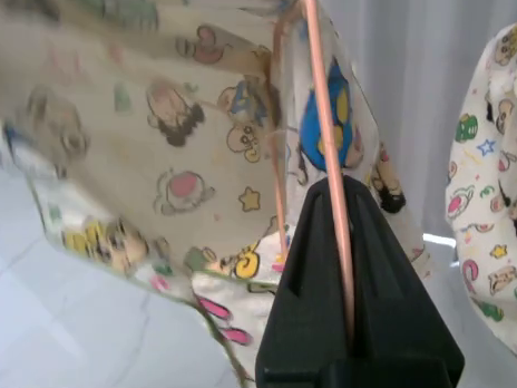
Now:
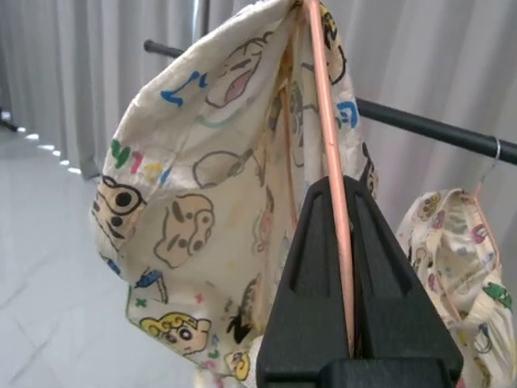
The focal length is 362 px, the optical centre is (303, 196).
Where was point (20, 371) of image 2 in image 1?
[144, 300]
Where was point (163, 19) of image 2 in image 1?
out of view
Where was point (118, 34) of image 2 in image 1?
out of view
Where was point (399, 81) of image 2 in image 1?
out of view
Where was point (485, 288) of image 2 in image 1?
out of view
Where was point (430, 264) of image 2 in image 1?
out of view
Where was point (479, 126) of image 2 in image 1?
out of view
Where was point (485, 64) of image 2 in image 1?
out of view
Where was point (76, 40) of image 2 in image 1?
out of view
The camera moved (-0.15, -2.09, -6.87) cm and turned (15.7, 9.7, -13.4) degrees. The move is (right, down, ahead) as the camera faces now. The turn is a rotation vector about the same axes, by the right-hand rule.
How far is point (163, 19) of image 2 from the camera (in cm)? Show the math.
Same point in image 1: out of view, so can't triangulate
Depth ≈ 183.7 cm
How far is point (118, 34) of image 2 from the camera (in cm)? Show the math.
Same point in image 1: out of view, so can't triangulate
Depth ≈ 196.0 cm
